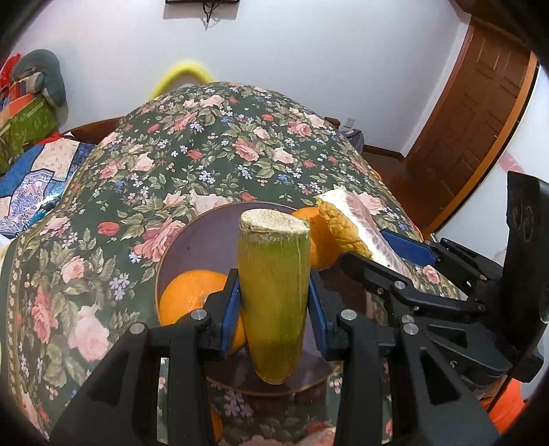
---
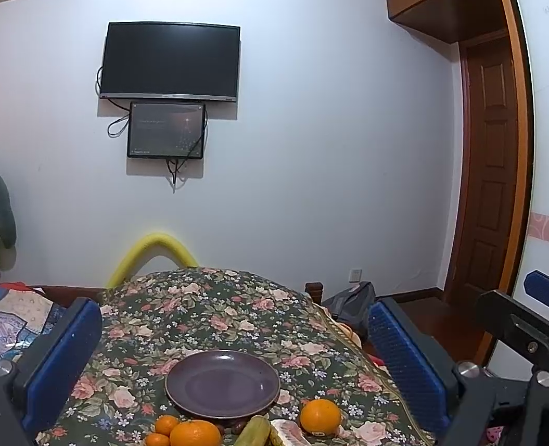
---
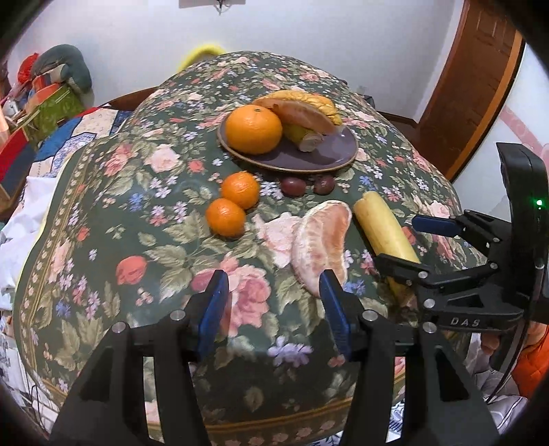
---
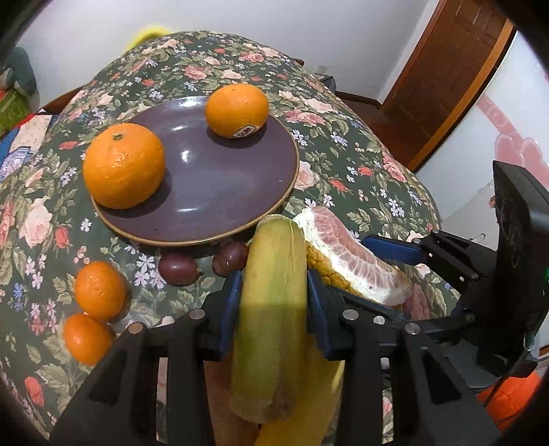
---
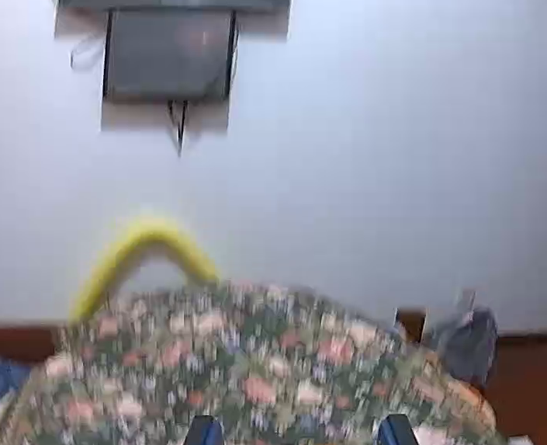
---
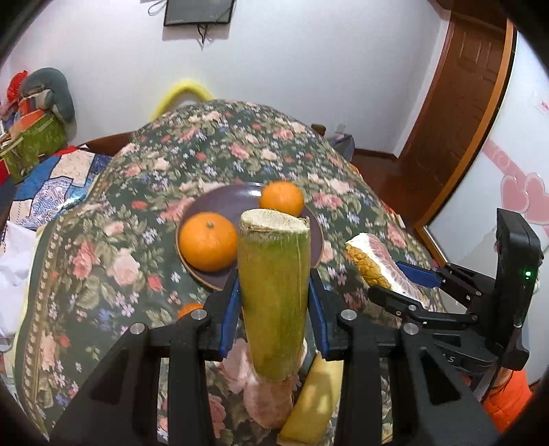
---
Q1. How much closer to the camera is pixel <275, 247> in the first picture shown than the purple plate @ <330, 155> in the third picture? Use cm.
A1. 17.8

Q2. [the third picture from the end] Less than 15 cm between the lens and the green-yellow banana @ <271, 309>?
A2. yes

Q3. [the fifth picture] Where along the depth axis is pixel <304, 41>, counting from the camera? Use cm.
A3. 153.1

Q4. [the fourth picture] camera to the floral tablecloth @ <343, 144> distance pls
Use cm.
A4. 26.4

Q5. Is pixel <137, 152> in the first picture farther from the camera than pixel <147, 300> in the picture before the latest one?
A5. no

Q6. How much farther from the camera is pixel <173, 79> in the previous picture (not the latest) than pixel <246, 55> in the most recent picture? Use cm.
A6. 38.3

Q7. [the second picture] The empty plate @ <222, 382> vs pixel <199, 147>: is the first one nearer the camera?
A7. yes

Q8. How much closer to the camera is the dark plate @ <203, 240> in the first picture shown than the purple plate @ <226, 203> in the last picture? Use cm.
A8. 11.6

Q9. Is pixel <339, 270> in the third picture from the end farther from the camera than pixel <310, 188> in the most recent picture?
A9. no

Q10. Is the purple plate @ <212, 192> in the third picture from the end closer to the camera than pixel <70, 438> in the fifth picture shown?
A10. yes

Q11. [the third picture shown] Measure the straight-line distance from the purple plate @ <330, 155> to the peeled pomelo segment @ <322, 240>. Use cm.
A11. 15.0

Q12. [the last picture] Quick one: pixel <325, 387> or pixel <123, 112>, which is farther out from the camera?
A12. pixel <123, 112>

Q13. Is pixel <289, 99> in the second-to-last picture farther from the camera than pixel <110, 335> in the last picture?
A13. yes

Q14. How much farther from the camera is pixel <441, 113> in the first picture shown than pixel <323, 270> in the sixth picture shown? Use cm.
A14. 106.2

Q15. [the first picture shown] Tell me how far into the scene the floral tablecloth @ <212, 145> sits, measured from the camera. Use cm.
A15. 32.9

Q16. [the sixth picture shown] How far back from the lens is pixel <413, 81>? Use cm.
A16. 137.8

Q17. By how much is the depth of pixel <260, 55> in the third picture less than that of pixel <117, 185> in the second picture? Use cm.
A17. 104.4

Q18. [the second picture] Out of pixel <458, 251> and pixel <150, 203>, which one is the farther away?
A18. pixel <458, 251>

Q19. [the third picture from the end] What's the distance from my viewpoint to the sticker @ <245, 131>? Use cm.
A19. 18.1

